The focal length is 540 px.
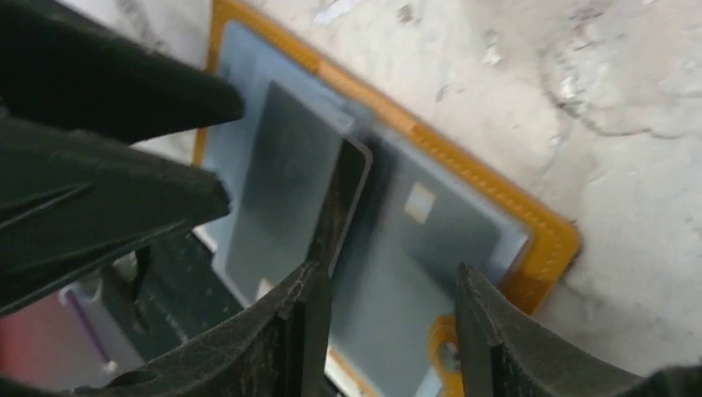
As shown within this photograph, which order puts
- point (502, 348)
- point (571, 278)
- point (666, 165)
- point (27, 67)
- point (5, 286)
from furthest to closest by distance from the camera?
point (27, 67) > point (5, 286) > point (571, 278) > point (666, 165) > point (502, 348)

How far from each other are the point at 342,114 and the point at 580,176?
78 millimetres

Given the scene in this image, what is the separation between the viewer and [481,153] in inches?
5.87

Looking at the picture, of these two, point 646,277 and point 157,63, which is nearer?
point 646,277

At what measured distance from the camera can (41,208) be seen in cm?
15.2

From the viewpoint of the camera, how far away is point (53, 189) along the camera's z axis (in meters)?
0.15

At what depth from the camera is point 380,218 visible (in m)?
0.17

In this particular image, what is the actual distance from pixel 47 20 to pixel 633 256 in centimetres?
18.4

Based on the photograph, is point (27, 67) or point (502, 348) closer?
point (502, 348)

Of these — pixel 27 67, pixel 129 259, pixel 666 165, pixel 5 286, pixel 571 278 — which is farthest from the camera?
pixel 129 259

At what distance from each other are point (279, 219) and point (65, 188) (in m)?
0.07

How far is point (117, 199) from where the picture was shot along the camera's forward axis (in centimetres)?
15.5

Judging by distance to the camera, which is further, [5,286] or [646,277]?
[5,286]

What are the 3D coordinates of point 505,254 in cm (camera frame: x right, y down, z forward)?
(4.2, 1.5, 14.2)

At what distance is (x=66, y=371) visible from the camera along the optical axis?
49.7 centimetres

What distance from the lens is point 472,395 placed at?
0.343ft

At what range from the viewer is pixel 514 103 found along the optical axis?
0.14m

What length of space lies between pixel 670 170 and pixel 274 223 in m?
0.14

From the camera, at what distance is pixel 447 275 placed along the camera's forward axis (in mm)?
158

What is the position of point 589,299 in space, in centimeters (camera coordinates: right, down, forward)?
(6.3, 2.7, 13.5)

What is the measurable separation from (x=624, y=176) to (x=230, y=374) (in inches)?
3.87

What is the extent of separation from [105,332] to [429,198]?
32.5cm

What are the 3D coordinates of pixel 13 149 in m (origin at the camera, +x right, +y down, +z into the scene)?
(-0.082, -0.012, 0.140)
